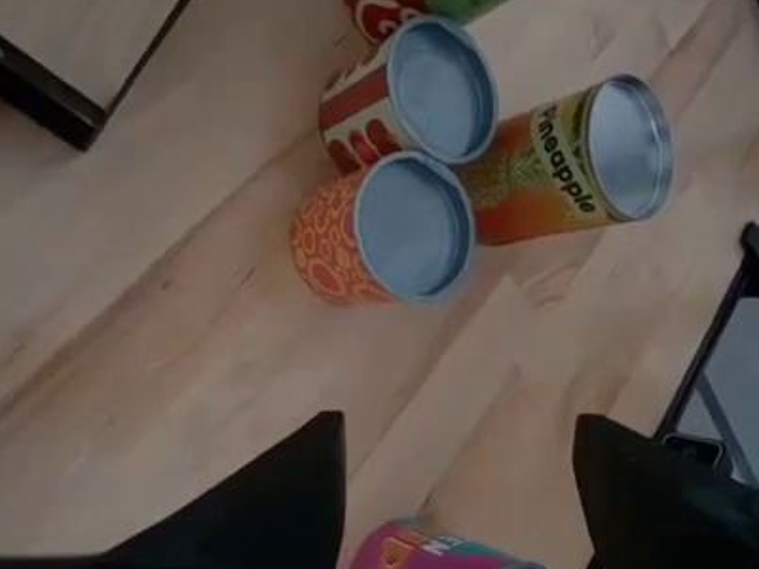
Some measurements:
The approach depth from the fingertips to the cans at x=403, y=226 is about 0.169 m.
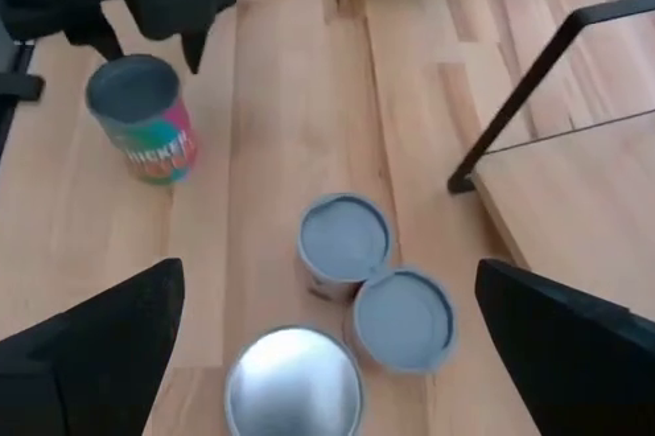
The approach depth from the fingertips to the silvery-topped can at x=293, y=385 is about 0.068 m.
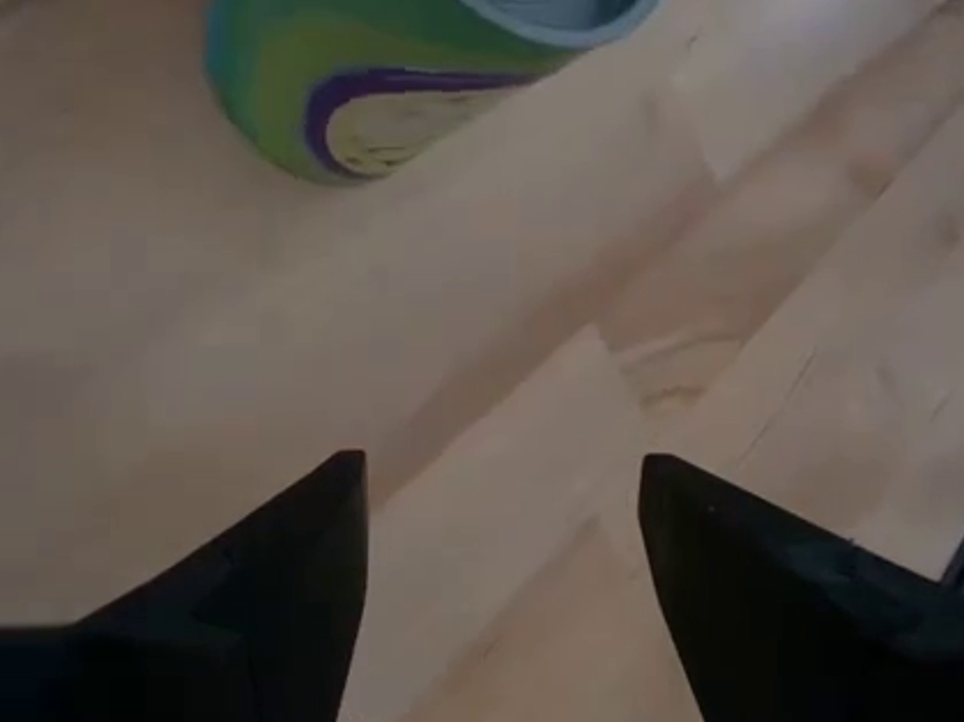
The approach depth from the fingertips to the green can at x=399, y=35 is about 0.033 m.
